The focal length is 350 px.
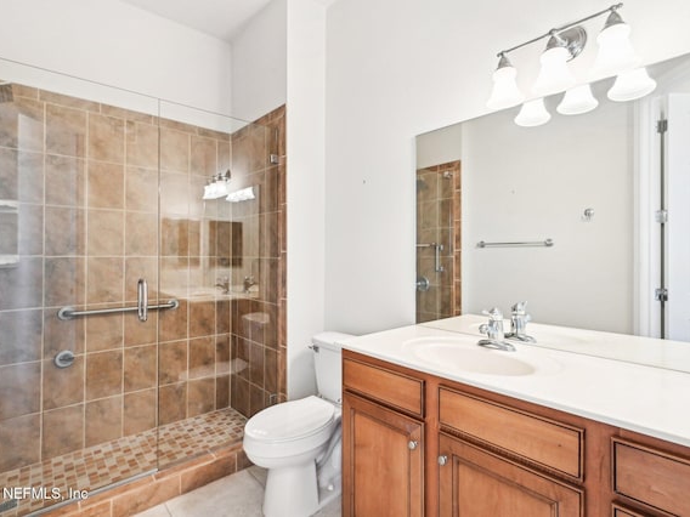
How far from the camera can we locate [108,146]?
6.93ft

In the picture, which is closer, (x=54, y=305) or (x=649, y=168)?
(x=649, y=168)

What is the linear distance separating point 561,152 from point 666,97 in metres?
0.30

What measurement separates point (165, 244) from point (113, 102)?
909mm

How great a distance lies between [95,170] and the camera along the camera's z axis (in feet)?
6.76

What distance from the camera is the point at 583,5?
3.98ft

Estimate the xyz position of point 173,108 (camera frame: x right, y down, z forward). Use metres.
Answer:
(-1.13, -0.98, 2.32)

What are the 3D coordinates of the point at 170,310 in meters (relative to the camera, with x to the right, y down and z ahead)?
(-1.11, 0.33, 2.26)

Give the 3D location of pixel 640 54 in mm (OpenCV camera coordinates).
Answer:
(931, -645, 1125)

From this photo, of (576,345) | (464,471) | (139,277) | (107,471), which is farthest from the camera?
(139,277)

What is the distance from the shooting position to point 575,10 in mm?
1233

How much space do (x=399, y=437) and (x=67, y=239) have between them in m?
2.01

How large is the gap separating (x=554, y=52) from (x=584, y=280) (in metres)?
0.80

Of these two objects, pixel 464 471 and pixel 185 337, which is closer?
pixel 464 471

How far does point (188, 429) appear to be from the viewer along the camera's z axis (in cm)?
223

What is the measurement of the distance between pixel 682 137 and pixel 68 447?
9.94 feet

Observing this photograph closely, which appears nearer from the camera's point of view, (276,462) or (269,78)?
(276,462)

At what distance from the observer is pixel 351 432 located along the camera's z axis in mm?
1340

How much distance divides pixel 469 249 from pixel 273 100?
62.0 inches

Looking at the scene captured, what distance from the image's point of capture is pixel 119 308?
7.09 feet

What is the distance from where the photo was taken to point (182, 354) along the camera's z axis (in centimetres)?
234

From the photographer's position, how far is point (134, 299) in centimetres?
220

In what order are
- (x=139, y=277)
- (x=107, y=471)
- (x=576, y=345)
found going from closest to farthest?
1. (x=576, y=345)
2. (x=107, y=471)
3. (x=139, y=277)
